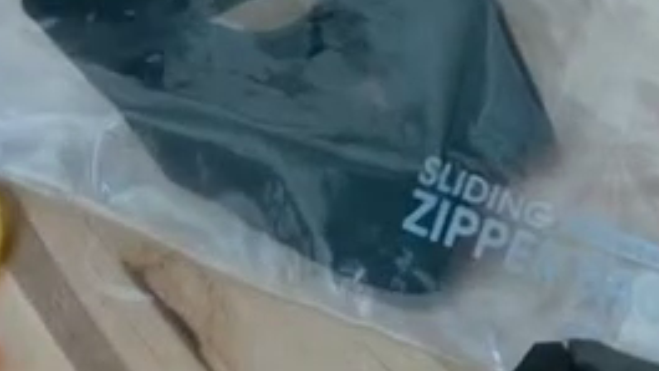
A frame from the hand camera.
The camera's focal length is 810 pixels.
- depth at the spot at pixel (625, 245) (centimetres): 11.0
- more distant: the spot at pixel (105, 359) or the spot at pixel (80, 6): spot at pixel (80, 6)
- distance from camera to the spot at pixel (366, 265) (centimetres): 12.4
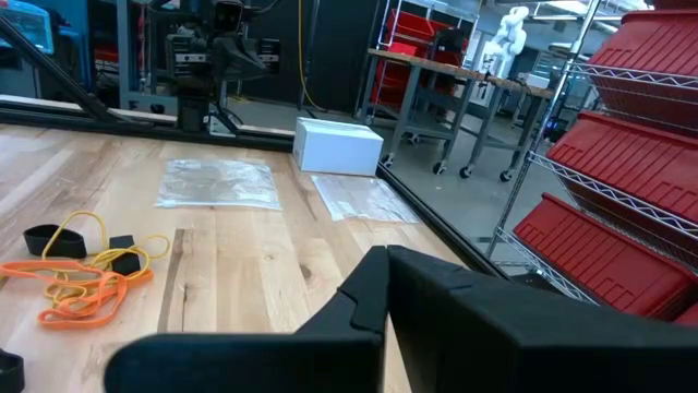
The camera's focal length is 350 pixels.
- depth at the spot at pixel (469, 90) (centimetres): 341.3
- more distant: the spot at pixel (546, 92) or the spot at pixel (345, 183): spot at pixel (546, 92)
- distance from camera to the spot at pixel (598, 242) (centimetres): 119.0
